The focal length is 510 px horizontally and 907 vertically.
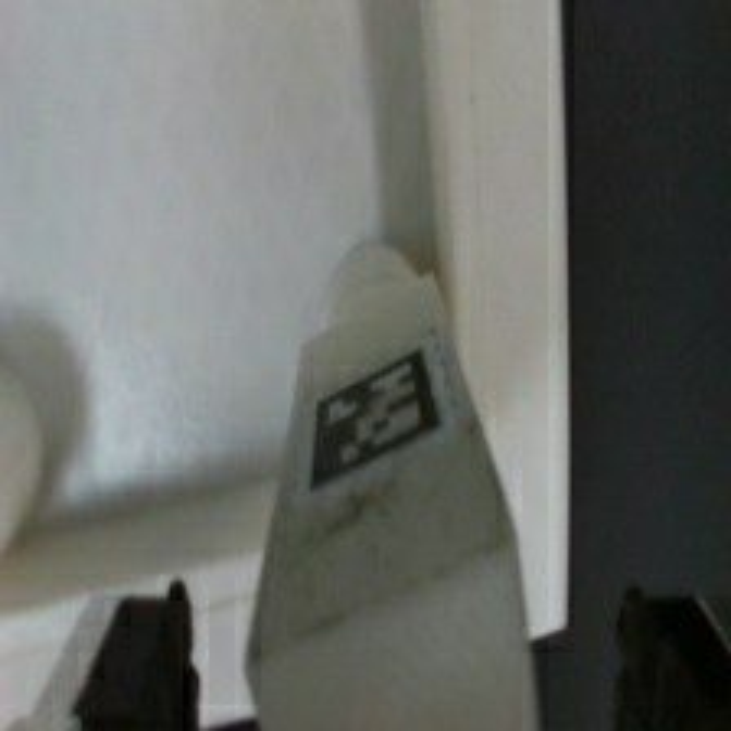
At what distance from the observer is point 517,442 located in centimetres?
12.9

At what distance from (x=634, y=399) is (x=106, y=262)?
156 millimetres

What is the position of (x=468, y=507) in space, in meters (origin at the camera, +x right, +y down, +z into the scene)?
(0.012, 0.010, 0.063)

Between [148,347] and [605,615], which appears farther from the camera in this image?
[605,615]

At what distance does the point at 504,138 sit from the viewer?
117 millimetres

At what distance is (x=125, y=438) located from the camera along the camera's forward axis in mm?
149

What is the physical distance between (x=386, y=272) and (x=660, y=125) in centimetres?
8.2

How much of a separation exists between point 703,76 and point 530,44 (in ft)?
0.219

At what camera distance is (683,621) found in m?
0.075

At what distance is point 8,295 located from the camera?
0.141m

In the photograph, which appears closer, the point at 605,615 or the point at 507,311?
the point at 507,311

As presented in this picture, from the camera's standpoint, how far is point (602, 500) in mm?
164

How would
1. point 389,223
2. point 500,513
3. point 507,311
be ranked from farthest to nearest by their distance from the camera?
1. point 389,223
2. point 507,311
3. point 500,513

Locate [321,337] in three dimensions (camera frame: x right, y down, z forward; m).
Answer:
(-0.011, -0.003, 0.115)

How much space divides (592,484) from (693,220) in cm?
5.3

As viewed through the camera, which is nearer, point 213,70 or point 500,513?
point 500,513

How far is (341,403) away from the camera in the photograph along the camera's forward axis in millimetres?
92

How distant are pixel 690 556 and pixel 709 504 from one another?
0.038 feet

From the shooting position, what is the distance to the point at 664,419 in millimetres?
161

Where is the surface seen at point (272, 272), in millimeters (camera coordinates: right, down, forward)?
(-27, -14, 144)

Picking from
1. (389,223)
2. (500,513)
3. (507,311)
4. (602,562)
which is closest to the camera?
(500,513)

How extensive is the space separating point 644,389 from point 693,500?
0.030 meters

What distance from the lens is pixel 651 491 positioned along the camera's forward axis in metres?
0.165
